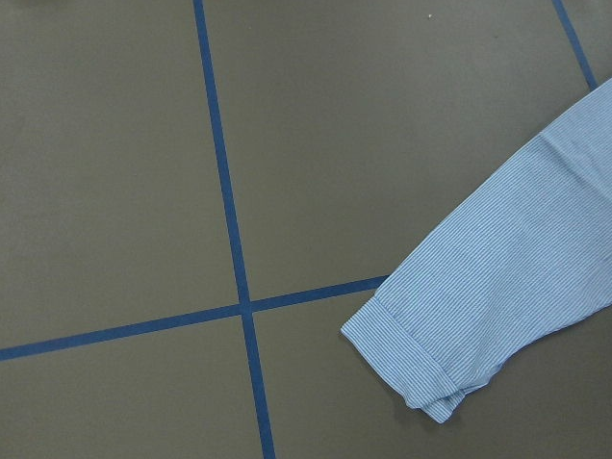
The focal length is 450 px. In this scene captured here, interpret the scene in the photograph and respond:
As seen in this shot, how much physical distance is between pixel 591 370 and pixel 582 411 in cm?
3.6

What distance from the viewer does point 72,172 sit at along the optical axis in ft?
1.43

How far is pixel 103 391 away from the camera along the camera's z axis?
15.13 inches

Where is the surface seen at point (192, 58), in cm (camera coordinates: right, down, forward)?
(-12.0, -18.1, 47.4)

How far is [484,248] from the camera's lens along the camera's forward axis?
1.383 feet

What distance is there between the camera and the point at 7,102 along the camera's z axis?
1.491ft

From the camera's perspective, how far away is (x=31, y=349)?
0.39 metres

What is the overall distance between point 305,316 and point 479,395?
0.549 feet

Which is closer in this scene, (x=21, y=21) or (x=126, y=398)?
(x=126, y=398)

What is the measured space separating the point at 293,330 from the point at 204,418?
0.345ft

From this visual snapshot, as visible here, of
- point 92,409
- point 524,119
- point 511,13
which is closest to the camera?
point 92,409

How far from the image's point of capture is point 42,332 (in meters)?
0.40

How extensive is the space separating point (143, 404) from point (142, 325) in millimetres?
67

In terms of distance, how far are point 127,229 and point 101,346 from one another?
108 millimetres

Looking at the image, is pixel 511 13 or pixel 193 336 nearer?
pixel 193 336

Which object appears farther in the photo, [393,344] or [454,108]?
[454,108]

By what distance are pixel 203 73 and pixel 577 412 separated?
480 millimetres

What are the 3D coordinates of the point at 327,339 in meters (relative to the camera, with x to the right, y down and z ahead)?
(0.019, 0.098, 0.401)

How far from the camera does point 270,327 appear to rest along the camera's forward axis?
40.2 centimetres

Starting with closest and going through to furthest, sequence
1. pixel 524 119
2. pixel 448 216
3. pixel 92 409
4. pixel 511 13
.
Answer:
pixel 92 409
pixel 448 216
pixel 524 119
pixel 511 13

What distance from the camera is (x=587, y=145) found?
458mm

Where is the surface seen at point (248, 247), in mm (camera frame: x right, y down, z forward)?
(-54, 17, 421)

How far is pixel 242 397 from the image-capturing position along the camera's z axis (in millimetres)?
386
